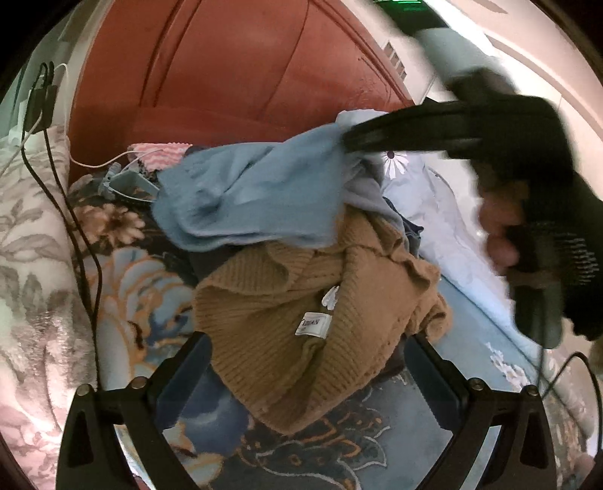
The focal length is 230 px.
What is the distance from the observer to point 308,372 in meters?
0.165

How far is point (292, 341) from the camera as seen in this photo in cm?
17.2

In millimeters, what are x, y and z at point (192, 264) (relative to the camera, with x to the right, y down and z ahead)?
(-110, -1, 210)

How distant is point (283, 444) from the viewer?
0.127 meters

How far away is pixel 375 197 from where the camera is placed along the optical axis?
23.5 cm

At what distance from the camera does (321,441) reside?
0.139m

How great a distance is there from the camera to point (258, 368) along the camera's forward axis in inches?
6.07

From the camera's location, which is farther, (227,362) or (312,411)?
(227,362)

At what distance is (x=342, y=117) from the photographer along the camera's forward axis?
554 millimetres

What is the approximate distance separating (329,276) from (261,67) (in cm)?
45.8

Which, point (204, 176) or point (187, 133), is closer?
point (204, 176)

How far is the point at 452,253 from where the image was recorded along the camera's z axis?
55.9cm

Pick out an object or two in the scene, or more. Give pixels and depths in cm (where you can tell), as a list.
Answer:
- blanket [26, 234]
- sweater [309, 317]: 17.2 cm
- headboard [241, 68]
- bedspread [124, 287]: 15.6 cm
- cable [77, 246]
- sweatshirt [260, 196]: 16.7 cm

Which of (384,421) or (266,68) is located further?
(266,68)

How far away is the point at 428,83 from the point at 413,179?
1.497m

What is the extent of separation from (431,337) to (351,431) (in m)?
0.191

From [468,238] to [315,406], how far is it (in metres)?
1.231

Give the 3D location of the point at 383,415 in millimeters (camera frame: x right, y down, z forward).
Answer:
(75, 143, 178)
